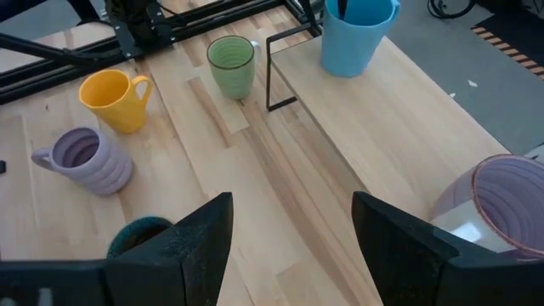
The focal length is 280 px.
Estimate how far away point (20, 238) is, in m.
0.46
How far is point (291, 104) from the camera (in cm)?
58.3
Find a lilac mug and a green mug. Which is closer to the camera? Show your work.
Lilac mug: at (80, 144), depth ~ 44.9 cm
Green mug: at (233, 52), depth ~ 54.2 cm
Compare the depths: 44.9 < 54.2
Closer to the camera: lilac mug
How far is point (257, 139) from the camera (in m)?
0.54
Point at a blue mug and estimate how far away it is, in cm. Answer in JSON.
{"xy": [354, 34], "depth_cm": 34.6}
